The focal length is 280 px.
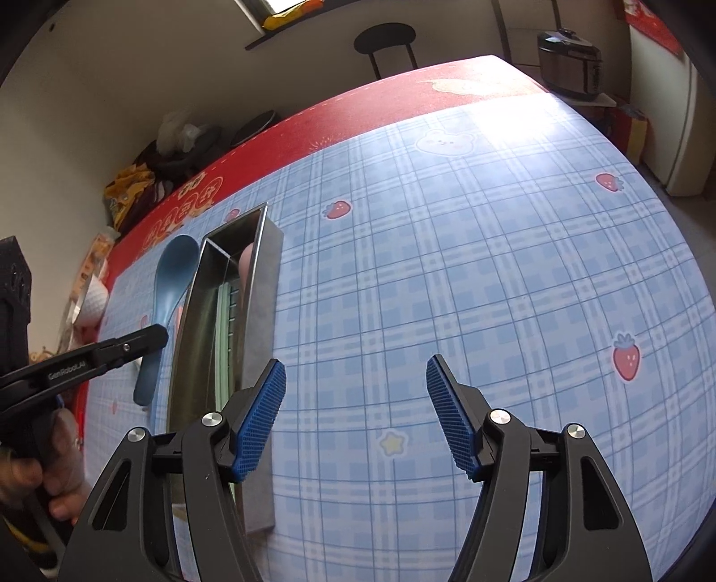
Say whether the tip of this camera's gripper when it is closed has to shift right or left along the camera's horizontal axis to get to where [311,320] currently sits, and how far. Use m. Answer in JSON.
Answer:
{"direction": "left", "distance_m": 0.034}

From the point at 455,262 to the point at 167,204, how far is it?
0.692m

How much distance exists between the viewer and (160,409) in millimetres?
244

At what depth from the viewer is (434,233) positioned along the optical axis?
0.202 m

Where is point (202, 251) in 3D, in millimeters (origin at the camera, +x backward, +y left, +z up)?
(-261, 161, 48)

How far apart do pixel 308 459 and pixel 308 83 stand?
1258mm

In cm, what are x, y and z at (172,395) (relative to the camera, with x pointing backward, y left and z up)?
(-18.6, 15.3, -8.3)

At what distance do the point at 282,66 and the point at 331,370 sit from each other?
1212 millimetres

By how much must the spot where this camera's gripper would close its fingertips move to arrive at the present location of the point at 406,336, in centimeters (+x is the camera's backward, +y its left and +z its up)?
(-4.7, -3.3, 1.1)

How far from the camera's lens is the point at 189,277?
202 millimetres

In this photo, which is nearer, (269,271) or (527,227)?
(527,227)

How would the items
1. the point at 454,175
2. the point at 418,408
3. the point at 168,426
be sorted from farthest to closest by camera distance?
the point at 454,175 → the point at 168,426 → the point at 418,408

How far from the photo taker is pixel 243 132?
0.965m

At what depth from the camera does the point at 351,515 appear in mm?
134

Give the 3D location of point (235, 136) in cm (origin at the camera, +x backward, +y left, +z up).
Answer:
(-98.5, 51.5, 70.3)

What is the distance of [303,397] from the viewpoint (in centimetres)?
18.5

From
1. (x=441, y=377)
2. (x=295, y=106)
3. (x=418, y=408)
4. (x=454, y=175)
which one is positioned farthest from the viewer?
(x=295, y=106)

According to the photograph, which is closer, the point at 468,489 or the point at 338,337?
the point at 468,489

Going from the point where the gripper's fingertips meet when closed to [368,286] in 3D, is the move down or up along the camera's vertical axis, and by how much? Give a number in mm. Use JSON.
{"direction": "up", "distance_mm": 44}

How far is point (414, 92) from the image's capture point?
1.060 feet

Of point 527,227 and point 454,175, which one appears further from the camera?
point 454,175

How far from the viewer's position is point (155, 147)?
2.880 ft

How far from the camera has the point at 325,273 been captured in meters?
0.228

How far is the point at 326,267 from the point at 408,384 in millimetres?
119

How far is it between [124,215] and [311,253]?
0.965 metres

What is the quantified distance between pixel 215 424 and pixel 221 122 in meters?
1.389

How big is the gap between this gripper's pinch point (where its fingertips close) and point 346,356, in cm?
5.8
